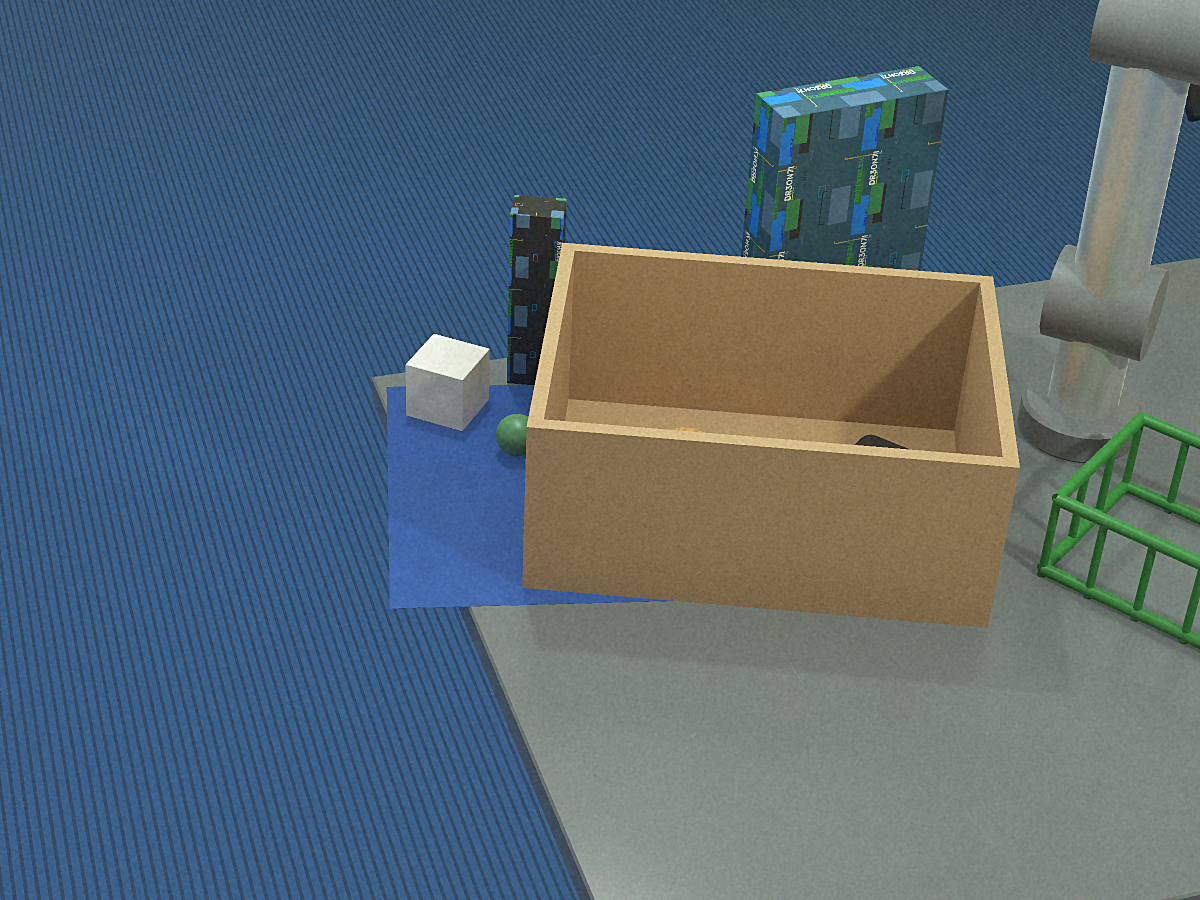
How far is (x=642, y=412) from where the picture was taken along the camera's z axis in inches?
78.54

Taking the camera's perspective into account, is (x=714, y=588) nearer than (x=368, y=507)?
Yes

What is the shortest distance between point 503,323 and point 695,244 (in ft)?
1.496

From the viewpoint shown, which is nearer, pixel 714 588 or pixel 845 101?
pixel 714 588

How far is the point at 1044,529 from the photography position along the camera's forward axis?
1877mm

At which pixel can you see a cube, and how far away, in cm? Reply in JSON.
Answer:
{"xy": [447, 382], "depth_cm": 193.6}

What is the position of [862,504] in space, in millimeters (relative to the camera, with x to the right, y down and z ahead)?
(216, 45, 1696)

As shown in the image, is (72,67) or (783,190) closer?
(783,190)

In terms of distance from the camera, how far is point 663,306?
1938mm

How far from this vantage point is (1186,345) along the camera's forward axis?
2.142m

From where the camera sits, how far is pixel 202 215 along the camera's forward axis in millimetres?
3845

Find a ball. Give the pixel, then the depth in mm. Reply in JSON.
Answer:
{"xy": [512, 434], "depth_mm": 1907}

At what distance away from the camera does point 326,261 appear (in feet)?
12.237

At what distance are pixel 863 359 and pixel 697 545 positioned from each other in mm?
322

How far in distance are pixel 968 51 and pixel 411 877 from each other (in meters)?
2.685

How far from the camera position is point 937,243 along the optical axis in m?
3.877

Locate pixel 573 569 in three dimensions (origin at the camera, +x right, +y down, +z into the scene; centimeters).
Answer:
(-2.3, 10.2, 176.1)

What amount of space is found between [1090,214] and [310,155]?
2455 mm

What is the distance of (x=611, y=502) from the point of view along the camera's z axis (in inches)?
67.57
